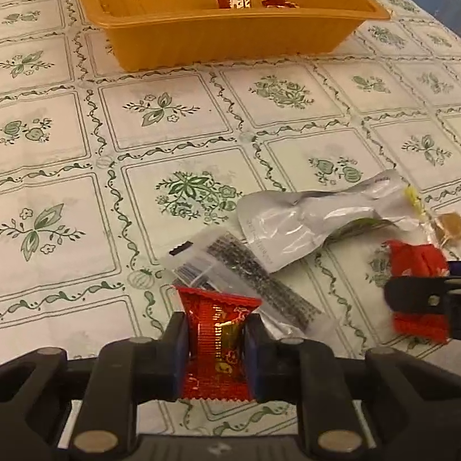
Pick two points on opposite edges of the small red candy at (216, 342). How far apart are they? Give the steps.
Real size ~ 3.9 cm
Opposite edges: (214, 399), (219, 293)
Size in pixels = sqrt((219 - 214)**2 + (399 - 293)**2) = 106 px
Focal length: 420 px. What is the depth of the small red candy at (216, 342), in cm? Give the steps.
Depth = focal length * real size / size in pixels = 420 * 3.9 / 106 = 15.5 cm
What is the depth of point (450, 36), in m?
0.49
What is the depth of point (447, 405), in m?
0.06
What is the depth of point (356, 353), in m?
0.21
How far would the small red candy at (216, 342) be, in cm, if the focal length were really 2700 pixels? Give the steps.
Depth = focal length * real size / size in pixels = 2700 * 3.9 / 106 = 99.3 cm
